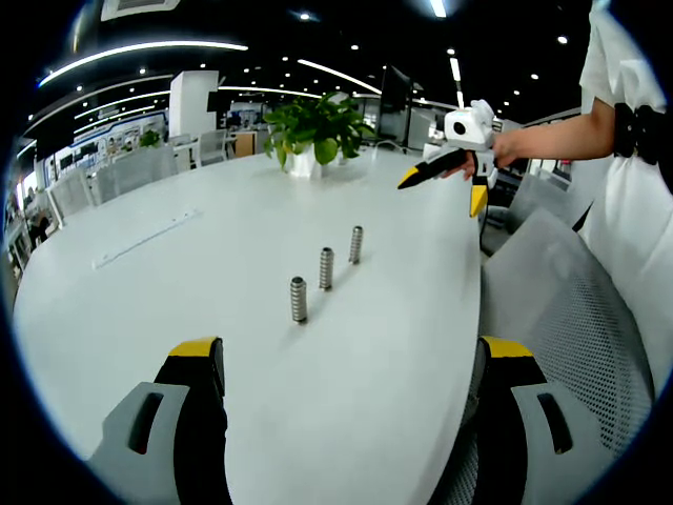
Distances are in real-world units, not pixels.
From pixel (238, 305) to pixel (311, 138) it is 54 centimeters.
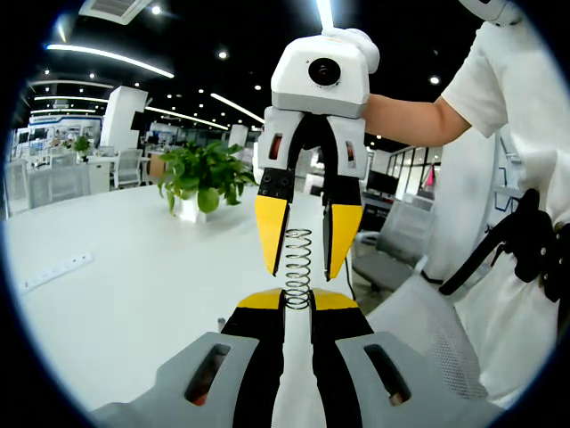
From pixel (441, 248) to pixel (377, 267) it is 108 centimeters.
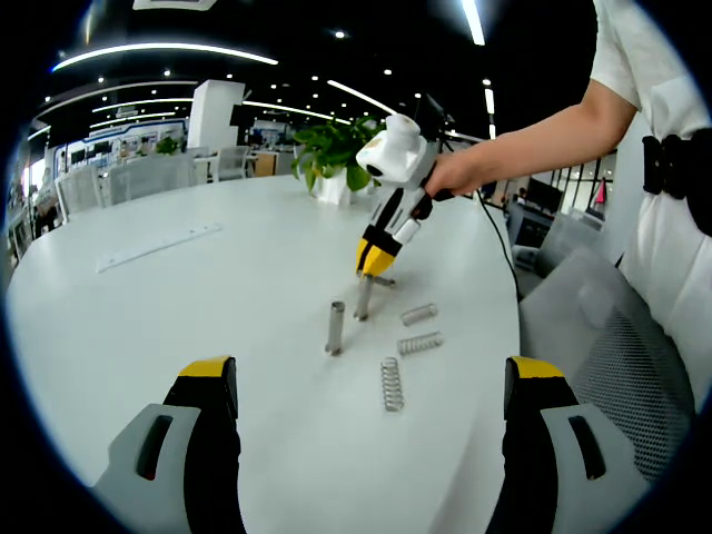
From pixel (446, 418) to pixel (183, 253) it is 45 centimeters.
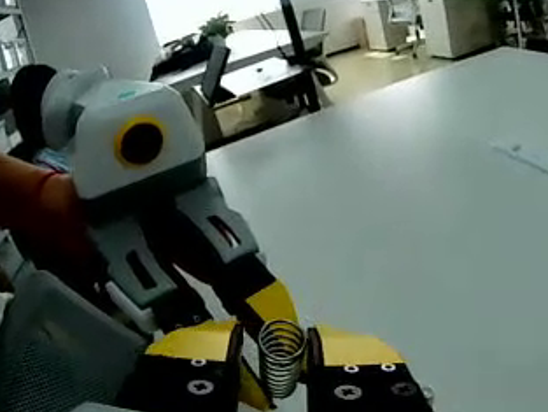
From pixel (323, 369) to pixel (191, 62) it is 277 centimeters.
